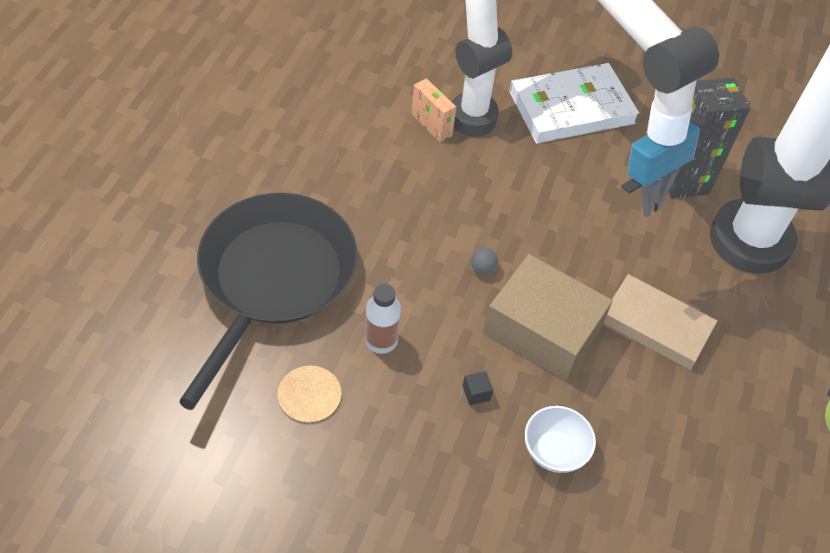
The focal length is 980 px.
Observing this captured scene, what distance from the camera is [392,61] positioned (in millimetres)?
1796

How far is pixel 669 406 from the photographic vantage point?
1419 mm

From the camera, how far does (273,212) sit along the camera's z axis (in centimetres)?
155.3

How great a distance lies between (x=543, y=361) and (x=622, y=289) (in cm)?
18.2

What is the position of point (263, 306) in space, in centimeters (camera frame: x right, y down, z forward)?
(-22.7, 4.5, 146.8)

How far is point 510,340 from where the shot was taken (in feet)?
4.722

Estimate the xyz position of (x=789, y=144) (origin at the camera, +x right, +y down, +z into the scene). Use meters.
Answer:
(0.530, -0.186, 1.385)

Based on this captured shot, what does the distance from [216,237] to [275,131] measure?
0.859 ft

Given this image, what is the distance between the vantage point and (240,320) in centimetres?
140.0

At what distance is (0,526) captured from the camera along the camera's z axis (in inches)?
49.39

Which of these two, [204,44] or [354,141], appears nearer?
[354,141]

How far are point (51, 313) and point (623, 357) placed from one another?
2.789 feet

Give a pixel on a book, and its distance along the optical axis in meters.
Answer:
[572,103], 1.725 meters

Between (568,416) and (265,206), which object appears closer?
(568,416)

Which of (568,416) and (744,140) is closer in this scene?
(568,416)

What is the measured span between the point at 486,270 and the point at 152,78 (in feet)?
2.315

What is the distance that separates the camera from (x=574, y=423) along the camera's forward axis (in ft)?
4.501

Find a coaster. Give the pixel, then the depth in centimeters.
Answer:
(309, 394), 138.8 centimeters

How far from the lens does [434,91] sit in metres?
1.656
